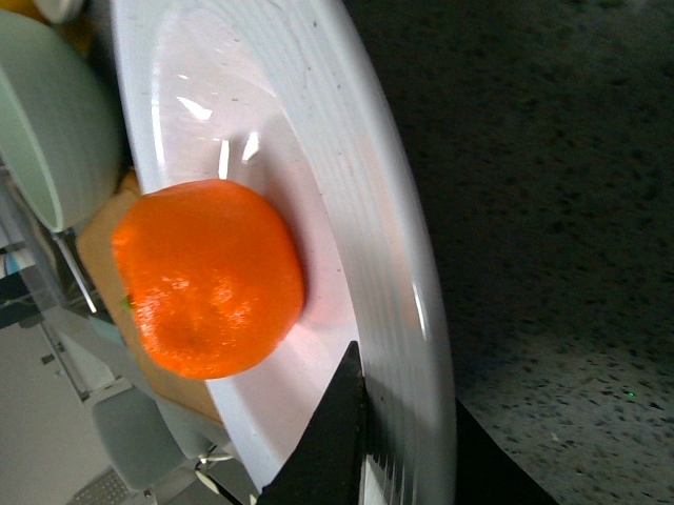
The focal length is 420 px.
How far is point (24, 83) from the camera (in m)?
0.208
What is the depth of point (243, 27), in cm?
8.1
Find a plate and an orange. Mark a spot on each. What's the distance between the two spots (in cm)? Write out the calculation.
Plate: at (256, 94), depth ≈ 13.6 cm
Orange: at (206, 260), depth ≈ 13.0 cm
Difference in the image plane ≈ 5.6 cm
Depth difference = 13.6 - 13.0 = 0.6 cm
Distance = sqrt(difference in the image plane^2 + depth difference^2) = sqrt(5.6^2 + 0.6^2) = 5.6 cm
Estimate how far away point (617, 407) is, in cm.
10.5
